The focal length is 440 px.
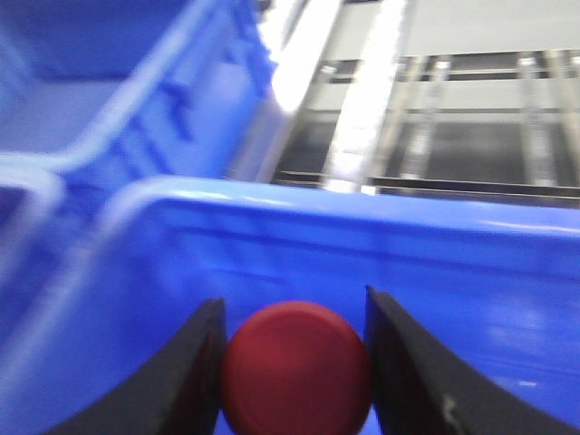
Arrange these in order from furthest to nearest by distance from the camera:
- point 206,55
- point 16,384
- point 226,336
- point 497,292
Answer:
point 206,55 → point 497,292 → point 16,384 → point 226,336

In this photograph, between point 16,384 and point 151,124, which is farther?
point 151,124

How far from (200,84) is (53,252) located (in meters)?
0.185

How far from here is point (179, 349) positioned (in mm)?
88

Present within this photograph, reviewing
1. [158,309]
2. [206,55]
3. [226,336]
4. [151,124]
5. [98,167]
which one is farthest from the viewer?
[206,55]

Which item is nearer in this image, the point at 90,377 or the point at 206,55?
the point at 90,377

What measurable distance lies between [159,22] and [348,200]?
400 millimetres

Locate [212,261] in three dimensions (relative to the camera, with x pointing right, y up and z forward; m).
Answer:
(-0.047, -0.031, 0.260)

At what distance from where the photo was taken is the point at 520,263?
180 millimetres

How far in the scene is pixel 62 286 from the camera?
0.205 metres

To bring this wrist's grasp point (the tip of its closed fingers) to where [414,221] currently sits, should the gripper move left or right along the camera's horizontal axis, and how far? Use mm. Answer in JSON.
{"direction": "right", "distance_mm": 49}

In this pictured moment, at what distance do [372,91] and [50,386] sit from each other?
16.23 inches

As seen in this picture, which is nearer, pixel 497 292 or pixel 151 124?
pixel 497 292

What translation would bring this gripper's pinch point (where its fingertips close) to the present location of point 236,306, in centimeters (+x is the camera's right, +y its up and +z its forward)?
(-4.0, -3.6, 18.7)

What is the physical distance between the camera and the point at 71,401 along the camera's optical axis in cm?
20.2

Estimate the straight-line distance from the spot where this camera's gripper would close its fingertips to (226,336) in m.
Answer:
0.020

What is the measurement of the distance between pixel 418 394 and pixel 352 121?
0.396 m

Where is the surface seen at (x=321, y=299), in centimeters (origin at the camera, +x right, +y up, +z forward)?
(1.6, -5.4, 26.0)

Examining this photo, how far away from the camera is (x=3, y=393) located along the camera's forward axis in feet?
0.573

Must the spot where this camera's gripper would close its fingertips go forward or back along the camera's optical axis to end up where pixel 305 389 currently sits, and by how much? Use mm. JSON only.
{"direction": "back", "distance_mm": 23}

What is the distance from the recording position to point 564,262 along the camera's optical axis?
0.172 meters

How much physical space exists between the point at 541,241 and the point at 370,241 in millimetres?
66

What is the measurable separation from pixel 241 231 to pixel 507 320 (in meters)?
0.139

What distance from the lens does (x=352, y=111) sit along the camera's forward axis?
469 millimetres

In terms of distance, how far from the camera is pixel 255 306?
0.296 m

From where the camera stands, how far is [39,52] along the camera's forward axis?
0.611 metres

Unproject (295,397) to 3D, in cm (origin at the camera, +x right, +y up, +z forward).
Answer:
(0.0, -4.0, 9.4)
